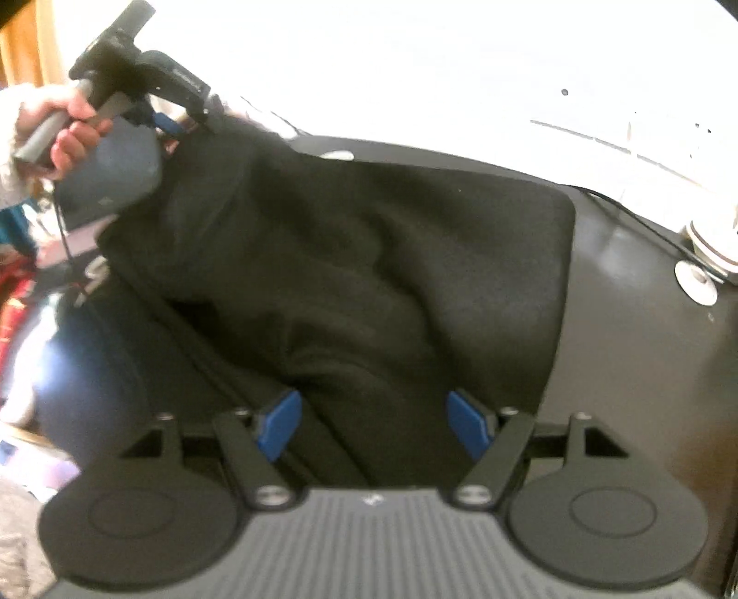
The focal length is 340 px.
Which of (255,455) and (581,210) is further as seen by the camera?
(581,210)

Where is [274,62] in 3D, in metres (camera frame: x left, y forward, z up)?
(0.172, 0.504, 0.436)

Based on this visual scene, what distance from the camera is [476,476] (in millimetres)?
59

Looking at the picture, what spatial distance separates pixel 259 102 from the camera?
598 mm

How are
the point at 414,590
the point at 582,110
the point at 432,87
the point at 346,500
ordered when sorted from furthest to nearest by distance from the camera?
1. the point at 432,87
2. the point at 582,110
3. the point at 346,500
4. the point at 414,590

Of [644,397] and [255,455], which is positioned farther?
[644,397]

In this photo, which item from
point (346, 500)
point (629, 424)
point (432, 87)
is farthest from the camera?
point (432, 87)

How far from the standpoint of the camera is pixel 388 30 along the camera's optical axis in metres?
0.343

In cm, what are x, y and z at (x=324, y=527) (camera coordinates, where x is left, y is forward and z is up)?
(0.7, 4.6, -3.6)

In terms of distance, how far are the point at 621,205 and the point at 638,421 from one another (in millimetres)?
243

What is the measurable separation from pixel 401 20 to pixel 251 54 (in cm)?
36.4

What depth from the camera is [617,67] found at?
8.11 inches

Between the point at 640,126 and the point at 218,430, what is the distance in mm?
399

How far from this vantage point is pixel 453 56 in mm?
321

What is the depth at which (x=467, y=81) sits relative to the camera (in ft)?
1.088

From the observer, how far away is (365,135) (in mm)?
488

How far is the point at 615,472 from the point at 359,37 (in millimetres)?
521

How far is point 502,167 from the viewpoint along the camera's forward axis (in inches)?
14.73

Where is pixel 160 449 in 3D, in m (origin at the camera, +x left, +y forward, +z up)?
(0.054, 0.071, -0.039)

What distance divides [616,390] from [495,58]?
1.135 feet

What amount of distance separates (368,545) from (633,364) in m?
0.245

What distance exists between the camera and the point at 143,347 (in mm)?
270
